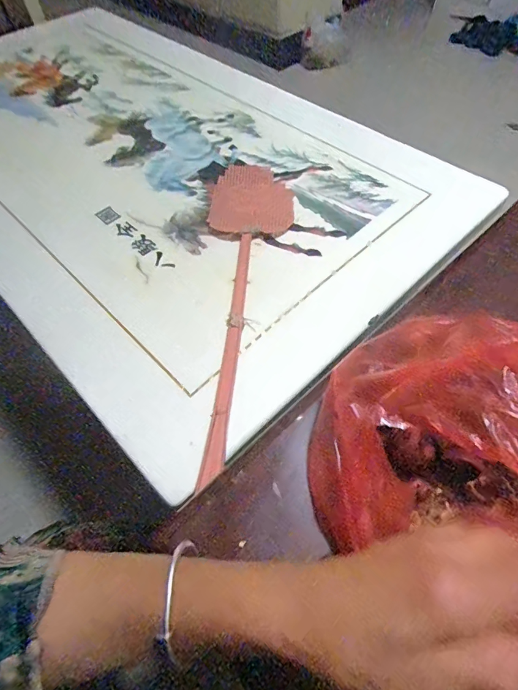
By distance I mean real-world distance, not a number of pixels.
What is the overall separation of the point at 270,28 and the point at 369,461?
1.81 meters

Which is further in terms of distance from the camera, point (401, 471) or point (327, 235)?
point (327, 235)

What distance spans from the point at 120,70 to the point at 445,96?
1376mm

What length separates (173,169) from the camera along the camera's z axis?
0.65 metres

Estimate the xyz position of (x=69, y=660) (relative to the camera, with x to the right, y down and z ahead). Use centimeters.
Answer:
(-10.9, 18.2, 22.7)

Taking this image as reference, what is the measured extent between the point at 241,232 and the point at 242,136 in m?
0.26

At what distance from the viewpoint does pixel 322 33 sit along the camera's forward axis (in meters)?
1.62

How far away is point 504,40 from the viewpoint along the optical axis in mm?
1712

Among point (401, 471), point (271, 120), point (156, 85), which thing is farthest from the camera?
point (156, 85)

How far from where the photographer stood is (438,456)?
0.931ft

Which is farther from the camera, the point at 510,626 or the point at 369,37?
the point at 369,37

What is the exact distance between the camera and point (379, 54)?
1.77 metres

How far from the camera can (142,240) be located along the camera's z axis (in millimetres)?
558

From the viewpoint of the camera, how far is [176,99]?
82.4cm

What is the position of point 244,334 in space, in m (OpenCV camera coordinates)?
(-0.017, -0.013, 0.462)

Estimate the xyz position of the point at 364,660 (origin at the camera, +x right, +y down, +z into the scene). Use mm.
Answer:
(45, 135, 169)

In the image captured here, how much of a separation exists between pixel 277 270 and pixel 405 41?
73.86 inches

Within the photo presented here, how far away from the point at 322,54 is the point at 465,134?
67.9 centimetres

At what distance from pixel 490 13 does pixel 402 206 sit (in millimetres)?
1896

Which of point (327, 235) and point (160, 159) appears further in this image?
point (160, 159)

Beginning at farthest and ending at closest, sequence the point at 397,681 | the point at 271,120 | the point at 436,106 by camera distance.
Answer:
the point at 436,106 > the point at 271,120 > the point at 397,681

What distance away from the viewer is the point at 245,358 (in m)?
0.46

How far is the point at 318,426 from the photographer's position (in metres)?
0.31
